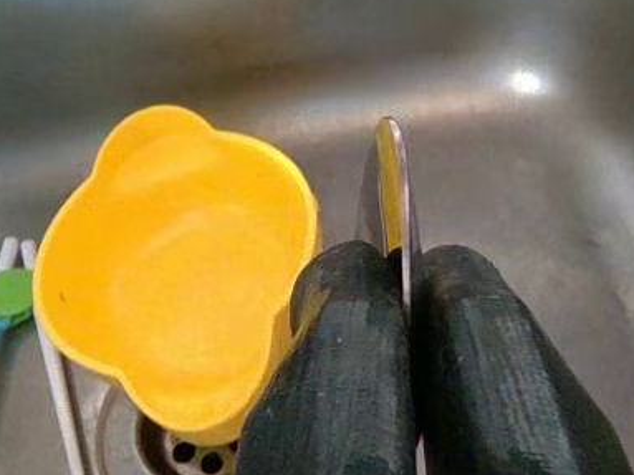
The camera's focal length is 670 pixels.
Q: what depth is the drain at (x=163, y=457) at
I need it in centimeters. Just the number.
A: 25.6
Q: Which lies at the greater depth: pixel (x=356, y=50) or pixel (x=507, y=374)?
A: pixel (x=356, y=50)
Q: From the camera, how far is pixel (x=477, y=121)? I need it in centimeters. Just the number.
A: 29.8
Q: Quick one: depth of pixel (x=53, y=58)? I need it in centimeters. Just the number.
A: 28.1
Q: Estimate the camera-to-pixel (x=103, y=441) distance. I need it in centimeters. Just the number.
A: 26.2
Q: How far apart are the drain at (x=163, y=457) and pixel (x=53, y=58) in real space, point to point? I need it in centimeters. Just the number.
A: 17.1
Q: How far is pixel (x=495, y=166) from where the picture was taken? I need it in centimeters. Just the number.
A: 29.4
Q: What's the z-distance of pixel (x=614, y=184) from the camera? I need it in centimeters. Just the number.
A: 26.7
